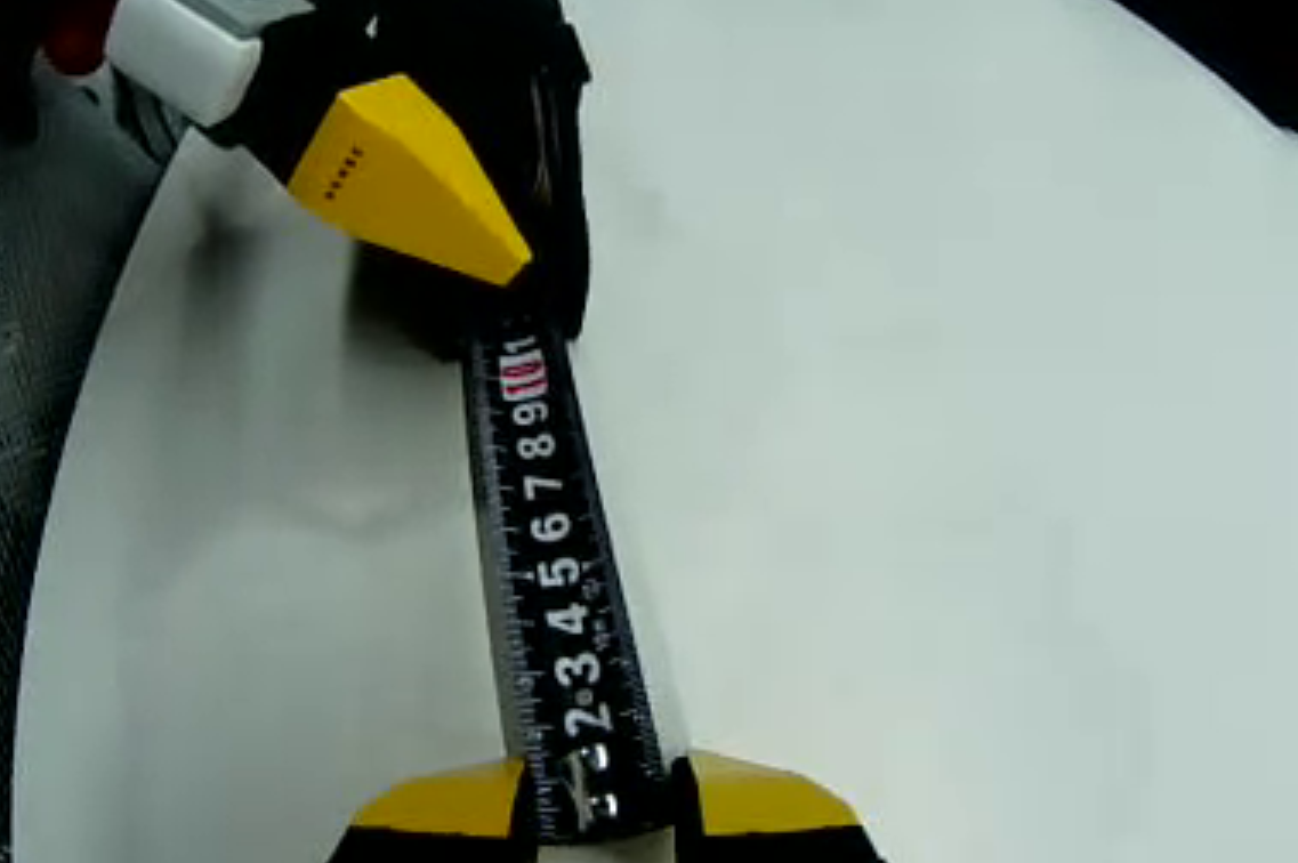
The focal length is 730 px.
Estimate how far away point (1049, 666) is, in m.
0.125
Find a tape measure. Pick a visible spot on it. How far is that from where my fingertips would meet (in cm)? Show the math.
Where the fingertips would meet: pixel (604, 754), depth ~ 12.5 cm
Tape measure: pixel (566, 655), depth ~ 12.5 cm
Ahead = object depth - fingertip depth = 12.5 - 12.5 = 0.0 cm
Right of the fingertips ~ -0.7 cm
Down from the fingertips ~ -2.0 cm
Total distance = sqrt(ahead**2 + right**2 + down**2) = sqrt(0.0**2 + (-0.7)**2 + (-2.0)**2) = 2.1 cm
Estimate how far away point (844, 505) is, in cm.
15.2
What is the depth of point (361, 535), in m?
0.156
